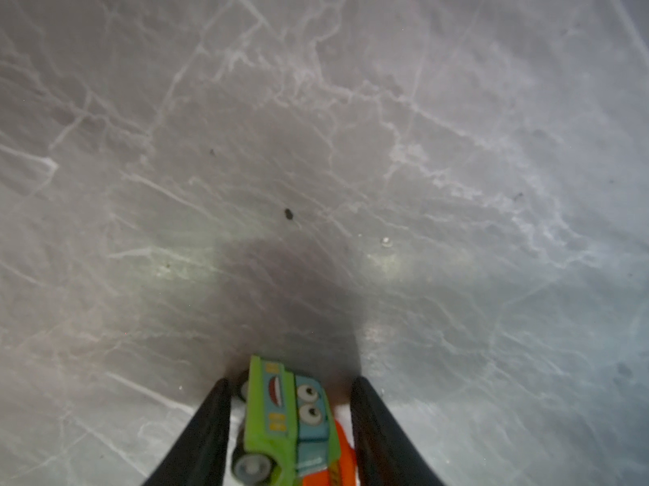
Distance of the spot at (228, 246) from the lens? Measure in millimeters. Depth: 81 millimeters.
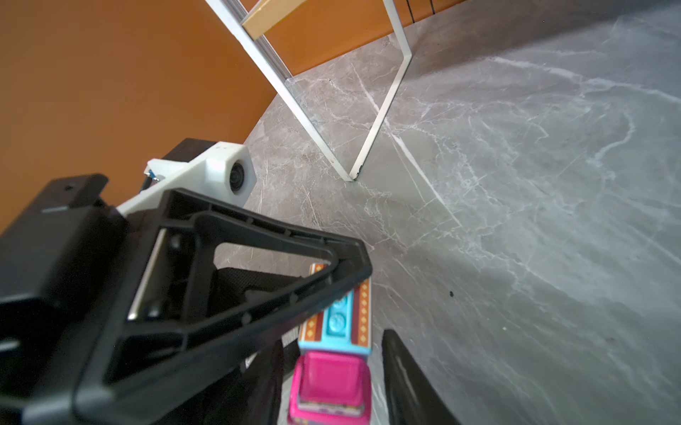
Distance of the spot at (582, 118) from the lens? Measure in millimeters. Depth: 164 millimeters.
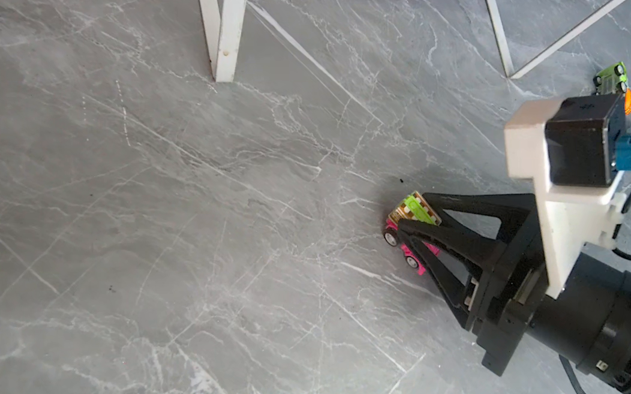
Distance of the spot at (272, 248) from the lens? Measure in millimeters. Depth: 275 millimeters.
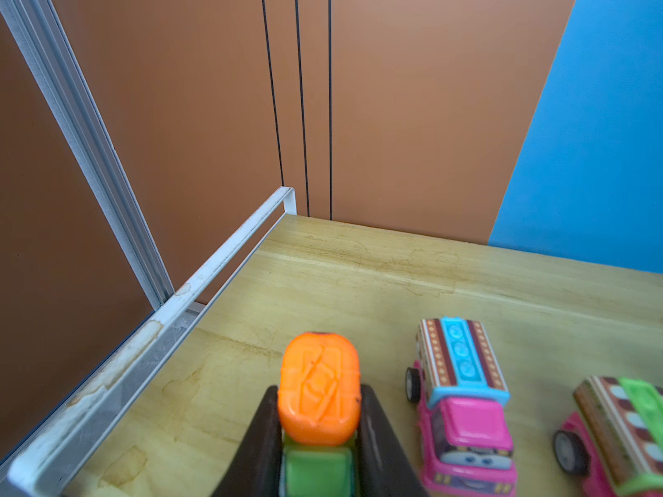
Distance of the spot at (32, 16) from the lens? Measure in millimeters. Depth: 342 millimeters.
